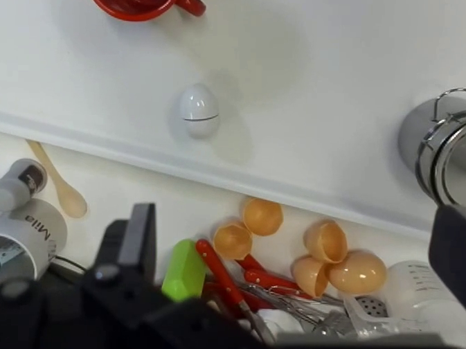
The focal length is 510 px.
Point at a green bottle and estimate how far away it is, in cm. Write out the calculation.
Position in the image: (183, 271)
Edge pixels: (167, 266), (206, 276)
Size in pixels = sqrt((206 - 167)**2 + (276 - 266)**2) = 40 px
True size ~ 4.5 cm
Depth = focal length * true size / size in pixels = 510 * 4.5 / 40 = 57.4 cm
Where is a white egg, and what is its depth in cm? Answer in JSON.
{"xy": [199, 110], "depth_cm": 50.1}
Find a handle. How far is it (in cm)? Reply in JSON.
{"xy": [190, 2], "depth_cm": 44.8}
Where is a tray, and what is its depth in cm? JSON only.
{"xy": [341, 54], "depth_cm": 50.1}
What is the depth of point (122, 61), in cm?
53.4
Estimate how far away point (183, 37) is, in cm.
51.6
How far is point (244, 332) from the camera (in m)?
0.092
